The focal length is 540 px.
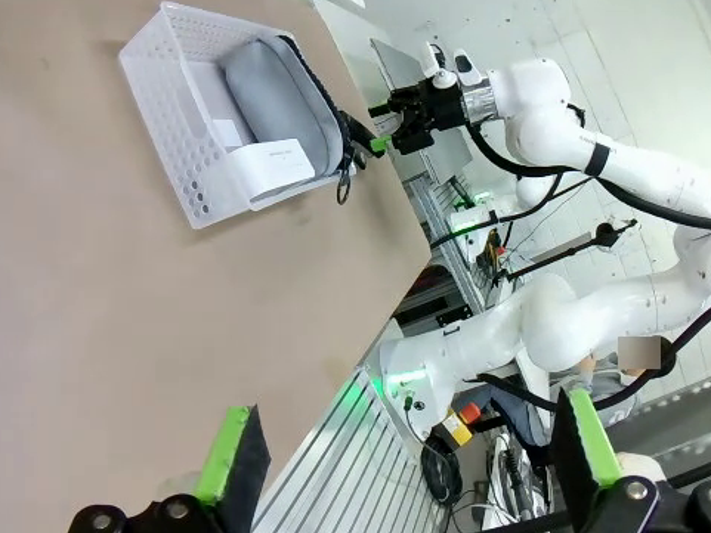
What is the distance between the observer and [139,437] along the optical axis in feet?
1.141

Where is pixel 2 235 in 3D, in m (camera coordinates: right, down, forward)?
(-0.233, -0.019, 0.300)

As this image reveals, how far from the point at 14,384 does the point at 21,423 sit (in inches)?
0.94

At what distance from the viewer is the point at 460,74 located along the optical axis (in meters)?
0.820

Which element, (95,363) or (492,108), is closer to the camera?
(95,363)

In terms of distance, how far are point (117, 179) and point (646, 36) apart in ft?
10.685

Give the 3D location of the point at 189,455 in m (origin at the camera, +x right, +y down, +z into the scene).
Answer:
(-0.127, 0.145, 0.382)

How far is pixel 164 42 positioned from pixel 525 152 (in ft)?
1.886

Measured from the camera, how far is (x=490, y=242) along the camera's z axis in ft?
7.377

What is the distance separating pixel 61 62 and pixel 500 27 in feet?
10.511

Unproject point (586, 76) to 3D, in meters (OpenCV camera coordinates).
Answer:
(1.412, -1.163, 2.936)

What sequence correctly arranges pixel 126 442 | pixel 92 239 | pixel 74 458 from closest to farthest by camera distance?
1. pixel 74 458
2. pixel 126 442
3. pixel 92 239

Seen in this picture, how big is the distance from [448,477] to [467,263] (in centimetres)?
108.1

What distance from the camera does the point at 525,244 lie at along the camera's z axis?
10.883ft

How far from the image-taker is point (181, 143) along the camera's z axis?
459 mm

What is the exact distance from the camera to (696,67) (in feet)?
8.538

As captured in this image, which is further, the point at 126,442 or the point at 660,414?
the point at 660,414

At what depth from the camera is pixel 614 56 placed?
9.247 feet

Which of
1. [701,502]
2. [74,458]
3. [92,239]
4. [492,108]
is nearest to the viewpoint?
[701,502]

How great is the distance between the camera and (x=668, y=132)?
111.23 inches

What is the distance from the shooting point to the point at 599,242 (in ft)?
6.965

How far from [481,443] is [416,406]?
1.129ft

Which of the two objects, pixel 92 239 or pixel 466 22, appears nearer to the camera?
pixel 92 239
